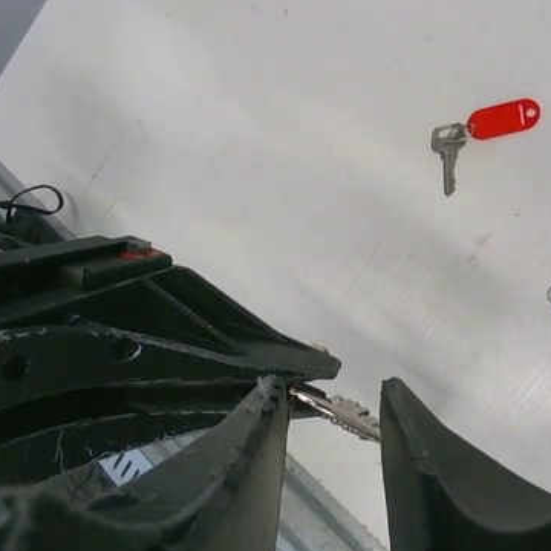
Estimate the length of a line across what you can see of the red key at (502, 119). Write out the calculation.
Physical size ≈ 4.9 cm
Edges: (467, 128), (540, 110)
Size in pixels = sqrt((540 - 467)^2 + (128 - 110)^2) = 75 px
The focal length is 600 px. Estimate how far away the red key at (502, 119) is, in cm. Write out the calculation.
Depth = focal length * physical size / size in pixels = 600 * 4.9 / 75 = 39.2 cm
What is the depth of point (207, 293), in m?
0.24
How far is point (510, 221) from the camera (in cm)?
39.5
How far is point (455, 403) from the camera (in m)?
0.39
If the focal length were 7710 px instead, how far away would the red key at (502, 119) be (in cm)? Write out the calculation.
Depth = focal length * physical size / size in pixels = 7710 * 4.9 / 75 = 503.7 cm
